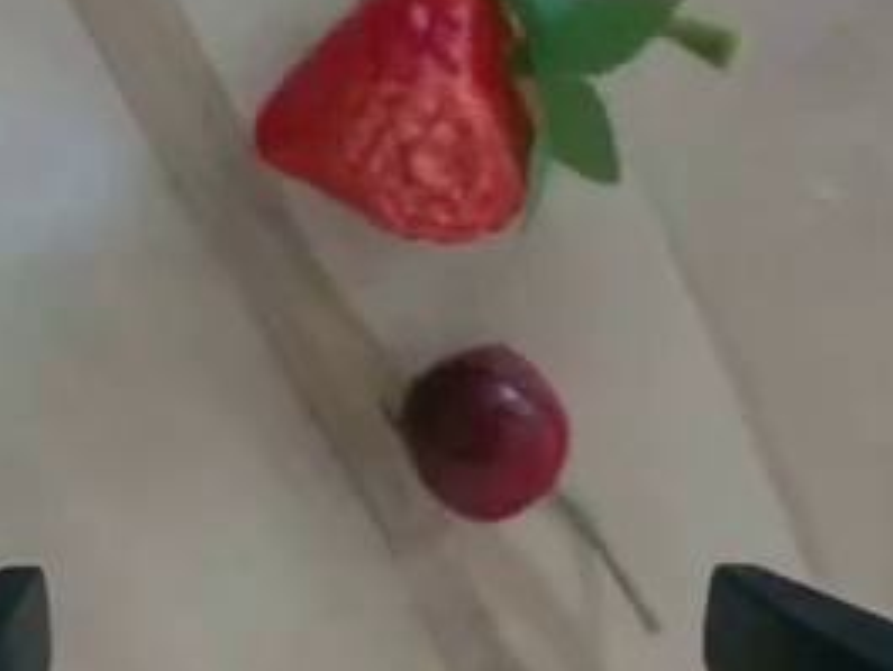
- true width of the dark red cherry: 0.020 m.
- the small red toy strawberry depth: 0.120 m.
- the dark red cherry depth estimate: 0.137 m.
- line length the small red toy strawberry seen at (x=419, y=99) to the dark red cherry seen at (x=486, y=429): 0.041 m.
